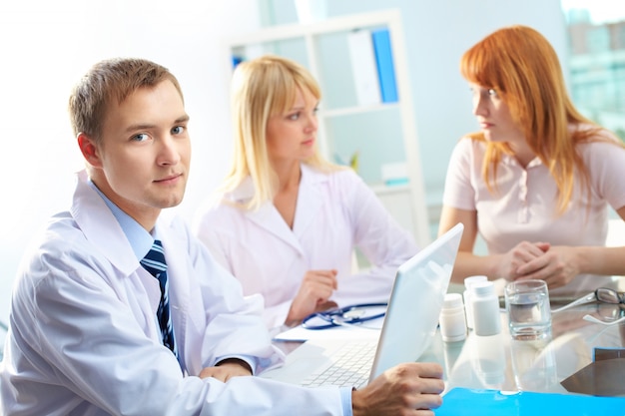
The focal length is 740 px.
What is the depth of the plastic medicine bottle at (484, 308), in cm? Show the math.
Edge pixels: (483, 282), (487, 336)
Real span ≈ 12.6 cm
Span in pixels = sqrt((487 - 483)^2 + (336 - 282)^2) = 54 px
Distance from the camera = focal length * real span / span in pixels = 740 * 12.6 / 54 = 172.7 cm
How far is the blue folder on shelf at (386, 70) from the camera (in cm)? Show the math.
Edge pixels: (379, 29), (390, 102)
Real span ≈ 39.9 cm
Span in pixels = sqrt((390 - 379)^2 + (102 - 29)^2) = 74 px
Distance from the camera = focal length * real span / span in pixels = 740 * 39.9 / 74 = 399.0 cm
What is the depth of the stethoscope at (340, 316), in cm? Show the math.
Edge pixels: (303, 323), (385, 308)
Real span ≈ 22.8 cm
Span in pixels = sqrt((385 - 303)^2 + (323 - 308)^2) = 83 px
Distance from the camera = focal length * real span / span in pixels = 740 * 22.8 / 83 = 203.3 cm
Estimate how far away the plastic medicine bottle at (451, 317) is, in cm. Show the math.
Edge pixels: (449, 293), (454, 342)
Real span ≈ 11.5 cm
Span in pixels = sqrt((454 - 449)^2 + (342 - 293)^2) = 49 px
Distance from the camera = focal length * real span / span in pixels = 740 * 11.5 / 49 = 173.7 cm
